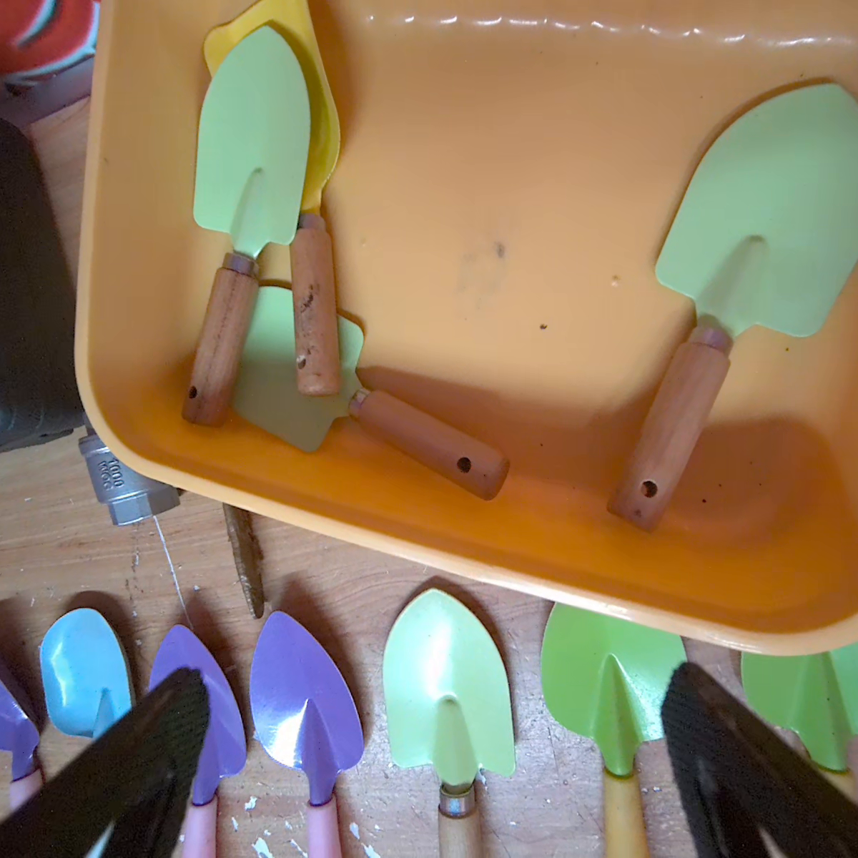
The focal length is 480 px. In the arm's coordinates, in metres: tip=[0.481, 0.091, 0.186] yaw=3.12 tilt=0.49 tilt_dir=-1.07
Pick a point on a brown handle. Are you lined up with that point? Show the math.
Brown handle: pixel (425, 439)
Where the gripper would land: (509, 531)
Error right in the image ≈ -0.044 m
Error up in the image ≈ 0.035 m
Image right, in the arm's axes = (cos(yaw), sin(yaw)) = (cos(3.12), sin(3.12)) = (-1.000, 0.022)
Image up, in the arm's axes = (-sin(yaw), cos(yaw)) = (-0.022, -1.000)
Move = error right · image right + error up · image up = -0.044 · (-1.000, 0.022) + 0.035 · (-0.022, -1.000) = (0.043, -0.036) m
Goal = tip + move = (0.481, 0.091) + (0.043, -0.036) = (0.524, 0.055) m
Distance to move = √(0.043² + (-0.036)²) = 0.056 m
Lined up (within 0.02 m)? 0.056 ≥ 0.02, so no
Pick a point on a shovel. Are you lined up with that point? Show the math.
Shovel: pixel (778, 216)
Where the gripper would land: (509, 531)
Error right in the image ≈ 0.111 m
Error up in the image ≈ 0.130 m
Image right, in the arm's axes = (cos(yaw), sin(yaw)) = (cos(3.12), sin(3.12)) = (-1.000, 0.022)
Image up, in the arm's axes = (-sin(yaw), cos(yaw)) = (-0.022, -1.000)
Move = error right · image right + error up · image up = 0.111 · (-1.000, 0.022) + 0.130 · (-0.022, -1.000) = (-0.114, -0.128) m
Goal = tip + move = (0.481, 0.091) + (-0.114, -0.128) = (0.367, -0.037) m
Distance to move = √((-0.114)² + (-0.128)²) = 0.171 m
Lined up (within 0.02 m)? 0.171 ≥ 0.02, so no
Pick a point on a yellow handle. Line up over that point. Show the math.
Yellow handle: pixel (625, 832)
Where the gripper would land: (509, 531)
Error right in the image ≈ 0.055 m
Error up in the image ≈ -0.144 m
Image right, in the arm's axes = (cos(yaw), sin(yaw)) = (cos(3.12), sin(3.12)) = (-1.000, 0.022)
Image up, in the arm's axes = (-sin(yaw), cos(yaw)) = (-0.022, -1.000)
Move = error right · image right + error up · image up = 0.055 · (-1.000, 0.022) + (-0.144) · (-0.022, -1.000) = (-0.052, 0.145) m
Goal = tip + move = (0.481, 0.091) + (-0.052, 0.145) = (0.429, 0.236) m
Distance to move = √((-0.052)² + 0.145²) = 0.154 m
Lined up already (within 0.02 m)? 0.154 ≥ 0.02, so no
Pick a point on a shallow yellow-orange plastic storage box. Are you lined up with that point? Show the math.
Shallow yellow-orange plastic storage box: pixel (530, 117)
Where the gripper would land: (509, 531)
Error right in the image ≈ 0.003 m
Error up in the image ≈ 0.182 m
Image right, in the arm's axes = (cos(yaw), sin(yaw)) = (cos(3.12), sin(3.12)) = (-1.000, 0.022)
Image up, in the arm's axes = (-sin(yaw), cos(yaw)) = (-0.022, -1.000)
Move = error right · image right + error up · image up = 0.003 · (-1.000, 0.022) + 0.182 · (-0.022, -1.000) = (-0.007, -0.182) m
Goal = tip + move = (0.481, 0.091) + (-0.007, -0.182) = (0.474, -0.091) m
Distance to move = √((-0.007)² + (-0.182)²) = 0.182 m
Lined up (within 0.02 m)? 0.182 ≥ 0.02, so no
